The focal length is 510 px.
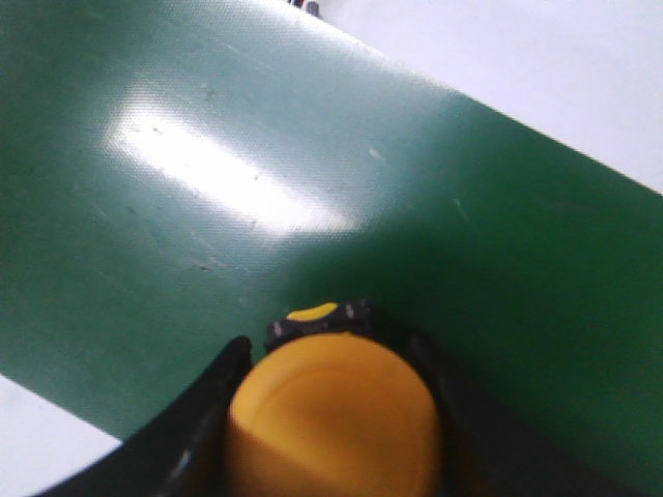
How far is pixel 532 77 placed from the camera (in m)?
0.231

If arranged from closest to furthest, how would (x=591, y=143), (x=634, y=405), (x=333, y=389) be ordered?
(x=333, y=389) < (x=634, y=405) < (x=591, y=143)

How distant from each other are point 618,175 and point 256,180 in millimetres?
113

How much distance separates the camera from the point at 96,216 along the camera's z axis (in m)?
0.163

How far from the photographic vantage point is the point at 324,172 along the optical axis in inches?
6.38

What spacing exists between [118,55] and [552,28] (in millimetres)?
186

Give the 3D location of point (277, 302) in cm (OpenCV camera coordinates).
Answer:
(-1.6, 2.1, 16.1)

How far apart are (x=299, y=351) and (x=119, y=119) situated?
0.112 meters

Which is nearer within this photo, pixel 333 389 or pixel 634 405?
pixel 333 389

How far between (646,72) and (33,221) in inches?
10.07

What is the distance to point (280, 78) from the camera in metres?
0.163

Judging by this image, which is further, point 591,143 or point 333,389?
point 591,143

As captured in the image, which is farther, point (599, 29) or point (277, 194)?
point (599, 29)

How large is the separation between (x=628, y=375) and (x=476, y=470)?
0.117m

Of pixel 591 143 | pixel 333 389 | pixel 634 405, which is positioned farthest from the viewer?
pixel 591 143

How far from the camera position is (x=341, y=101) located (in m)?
0.163

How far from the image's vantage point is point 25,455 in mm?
231

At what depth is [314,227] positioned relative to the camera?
0.162 metres

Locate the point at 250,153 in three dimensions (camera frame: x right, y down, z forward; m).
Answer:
(-0.025, -0.026, 0.163)

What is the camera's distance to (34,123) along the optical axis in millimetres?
164

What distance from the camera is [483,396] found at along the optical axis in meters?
0.087

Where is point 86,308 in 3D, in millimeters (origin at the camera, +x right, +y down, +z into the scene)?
(-76, 23, 162)

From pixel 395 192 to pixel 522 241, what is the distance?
4.3 centimetres
